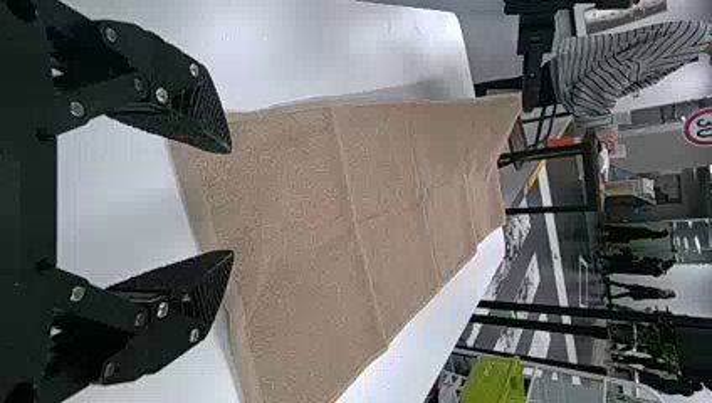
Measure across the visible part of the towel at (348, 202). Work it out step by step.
True size ≈ 34.1 cm
Opposite edges: (345, 103), (354, 376)
Size in pixels = √((354 - 345)² + (376 - 103)²) = 273 px
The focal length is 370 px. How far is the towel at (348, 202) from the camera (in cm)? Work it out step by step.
Depth = focal length · true size / size in pixels = 370 · 34.1 / 273 = 46.2 cm
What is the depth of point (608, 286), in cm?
747.5
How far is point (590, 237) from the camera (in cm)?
752.3
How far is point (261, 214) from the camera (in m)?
0.355
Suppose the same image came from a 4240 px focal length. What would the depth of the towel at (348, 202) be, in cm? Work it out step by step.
Depth = focal length · true size / size in pixels = 4240 · 34.1 / 273 = 529.6 cm
